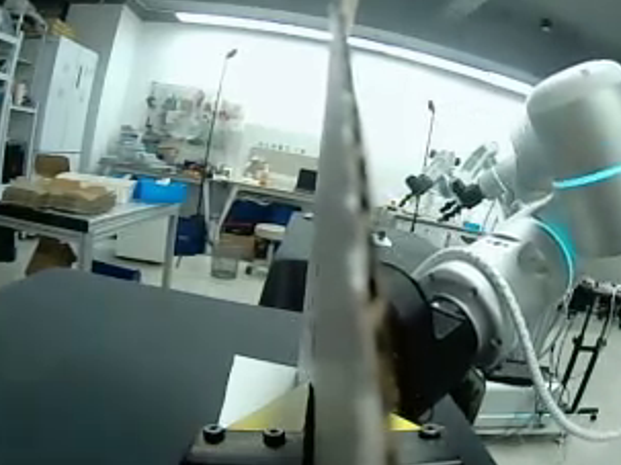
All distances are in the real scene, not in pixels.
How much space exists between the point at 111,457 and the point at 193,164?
185.87 inches

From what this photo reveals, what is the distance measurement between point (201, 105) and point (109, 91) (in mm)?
1100

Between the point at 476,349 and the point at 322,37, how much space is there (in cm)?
499.2

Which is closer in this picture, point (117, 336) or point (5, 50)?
point (117, 336)

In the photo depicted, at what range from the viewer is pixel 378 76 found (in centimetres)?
478.9

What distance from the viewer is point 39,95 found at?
315.8 cm

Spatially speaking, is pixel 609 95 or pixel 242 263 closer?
pixel 609 95

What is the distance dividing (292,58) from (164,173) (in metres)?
1.964

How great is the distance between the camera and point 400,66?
4802 millimetres

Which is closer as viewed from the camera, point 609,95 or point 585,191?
point 609,95

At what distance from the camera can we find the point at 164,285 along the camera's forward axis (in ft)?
7.772

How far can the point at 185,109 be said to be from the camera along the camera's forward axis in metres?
4.744

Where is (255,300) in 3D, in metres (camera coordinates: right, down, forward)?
(-0.415, 0.506, 3.187)

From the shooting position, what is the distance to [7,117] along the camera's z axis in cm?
274.0

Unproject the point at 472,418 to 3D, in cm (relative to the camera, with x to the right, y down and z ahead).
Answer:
(66.8, 77.3, 157.8)

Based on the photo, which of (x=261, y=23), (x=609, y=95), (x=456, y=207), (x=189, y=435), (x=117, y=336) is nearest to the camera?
(x=609, y=95)

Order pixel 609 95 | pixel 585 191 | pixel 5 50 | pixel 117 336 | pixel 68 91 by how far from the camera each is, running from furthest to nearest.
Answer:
1. pixel 68 91
2. pixel 5 50
3. pixel 117 336
4. pixel 585 191
5. pixel 609 95

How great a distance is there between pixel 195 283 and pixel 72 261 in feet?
4.473

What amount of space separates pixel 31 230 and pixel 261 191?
316.0 centimetres

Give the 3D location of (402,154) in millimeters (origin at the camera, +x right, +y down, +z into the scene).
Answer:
(1067, -906, 4870)

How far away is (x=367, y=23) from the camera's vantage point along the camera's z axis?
4321 millimetres

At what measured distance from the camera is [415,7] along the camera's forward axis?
14.103 feet

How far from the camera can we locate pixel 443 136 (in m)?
4.877
